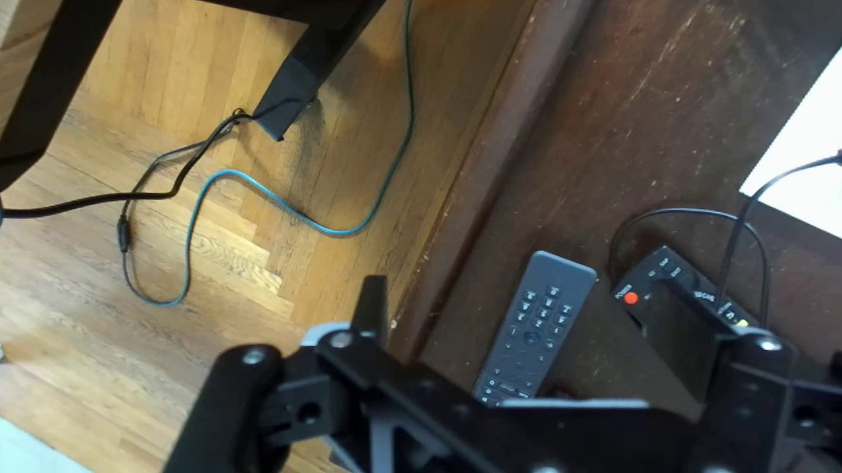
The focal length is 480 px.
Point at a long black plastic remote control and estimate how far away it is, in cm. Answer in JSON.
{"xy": [556, 281], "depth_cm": 33.6}
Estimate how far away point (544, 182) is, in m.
0.34
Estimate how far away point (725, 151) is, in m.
0.31
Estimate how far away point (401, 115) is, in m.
1.07
